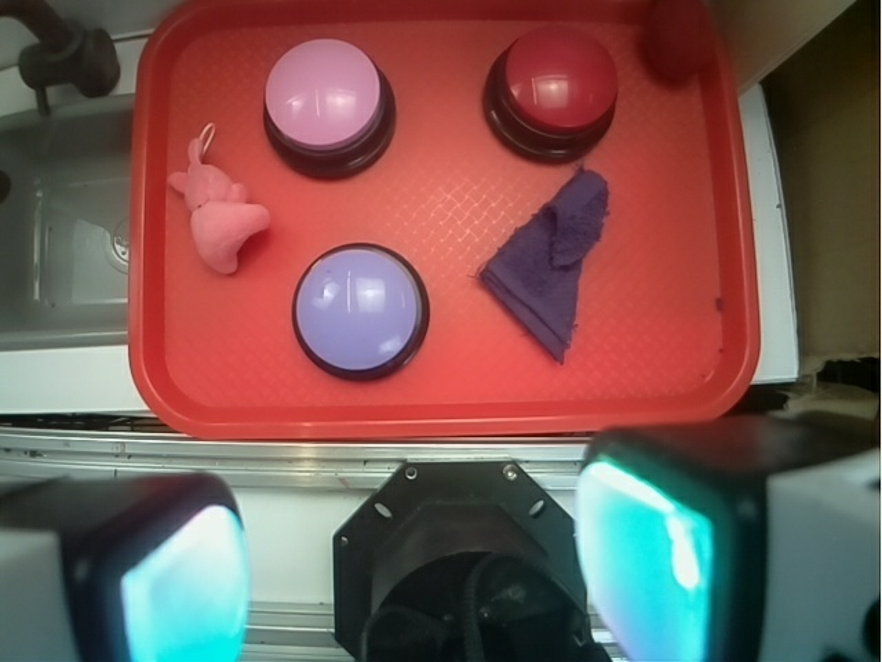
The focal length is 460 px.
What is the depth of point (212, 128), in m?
0.316
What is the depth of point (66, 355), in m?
0.313
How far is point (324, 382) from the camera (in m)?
0.308
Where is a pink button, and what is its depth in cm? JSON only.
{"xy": [323, 86], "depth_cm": 28.7}
